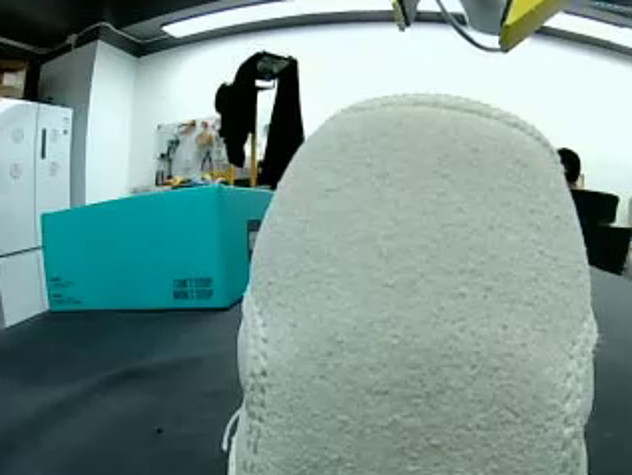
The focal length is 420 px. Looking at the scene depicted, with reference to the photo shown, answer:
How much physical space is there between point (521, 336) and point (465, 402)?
0.014 metres

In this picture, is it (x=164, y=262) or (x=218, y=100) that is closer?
(x=164, y=262)

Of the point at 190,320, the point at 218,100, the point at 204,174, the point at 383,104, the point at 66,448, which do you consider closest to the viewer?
the point at 383,104

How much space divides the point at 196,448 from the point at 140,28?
4144 millimetres

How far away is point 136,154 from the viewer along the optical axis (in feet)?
12.010

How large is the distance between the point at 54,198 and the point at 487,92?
3.443 m

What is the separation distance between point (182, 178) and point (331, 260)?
3726mm

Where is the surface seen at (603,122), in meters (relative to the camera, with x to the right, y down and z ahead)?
(2.245, -1.094, 2.811)

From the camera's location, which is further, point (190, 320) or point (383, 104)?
point (190, 320)

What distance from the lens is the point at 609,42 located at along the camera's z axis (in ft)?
9.105

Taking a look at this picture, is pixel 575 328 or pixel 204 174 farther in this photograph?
pixel 204 174

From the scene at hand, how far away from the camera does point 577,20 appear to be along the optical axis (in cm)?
249.5

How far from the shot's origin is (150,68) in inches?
144.22

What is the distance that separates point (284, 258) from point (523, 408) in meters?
0.046

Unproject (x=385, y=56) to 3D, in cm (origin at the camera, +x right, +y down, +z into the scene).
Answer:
(48.6, -148.7, 318.2)

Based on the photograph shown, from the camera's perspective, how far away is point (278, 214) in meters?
0.076

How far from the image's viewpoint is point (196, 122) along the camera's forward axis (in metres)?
3.537

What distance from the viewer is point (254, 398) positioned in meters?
0.068

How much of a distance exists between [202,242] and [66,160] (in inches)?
129.76

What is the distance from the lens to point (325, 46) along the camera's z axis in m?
3.288

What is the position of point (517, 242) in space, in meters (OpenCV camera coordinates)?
(0.033, 0.000, 0.064)

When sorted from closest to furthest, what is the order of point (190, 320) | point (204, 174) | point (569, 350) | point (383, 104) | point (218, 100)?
point (569, 350) < point (383, 104) < point (190, 320) < point (218, 100) < point (204, 174)

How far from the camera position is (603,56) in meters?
2.807
